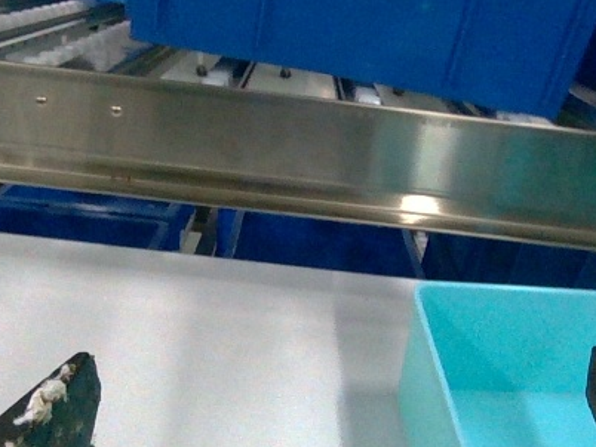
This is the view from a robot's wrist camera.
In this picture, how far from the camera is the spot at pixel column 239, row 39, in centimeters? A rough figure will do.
59 cm
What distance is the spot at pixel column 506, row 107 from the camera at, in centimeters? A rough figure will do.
61 cm
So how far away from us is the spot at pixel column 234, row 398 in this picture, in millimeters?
424 mm
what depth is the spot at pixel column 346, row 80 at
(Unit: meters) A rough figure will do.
0.63 m
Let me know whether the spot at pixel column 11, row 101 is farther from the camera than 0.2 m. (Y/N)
Y
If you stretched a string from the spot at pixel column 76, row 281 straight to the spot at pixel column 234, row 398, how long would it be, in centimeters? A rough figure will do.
19 cm
